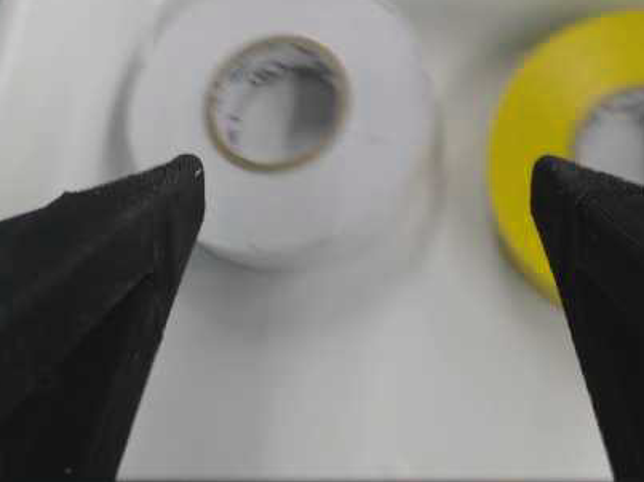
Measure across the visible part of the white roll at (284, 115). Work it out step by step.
Physical size ~ 7.3 cm
Edge pixels: (134, 162), (424, 73)
Apparent size = sqrt((424 - 134)**2 + (162 - 73)**2) = 303 px
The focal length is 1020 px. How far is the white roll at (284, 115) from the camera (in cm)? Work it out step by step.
Distance from the camera = focal length * physical size / apparent size = 1020 * 7.3 / 303 = 24.6 cm
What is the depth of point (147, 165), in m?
0.24
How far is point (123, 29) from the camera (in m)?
0.27
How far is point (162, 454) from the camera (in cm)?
24.0
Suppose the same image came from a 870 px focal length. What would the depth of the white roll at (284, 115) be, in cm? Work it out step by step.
Distance from the camera = focal length * physical size / apparent size = 870 * 7.3 / 303 = 21.0 cm
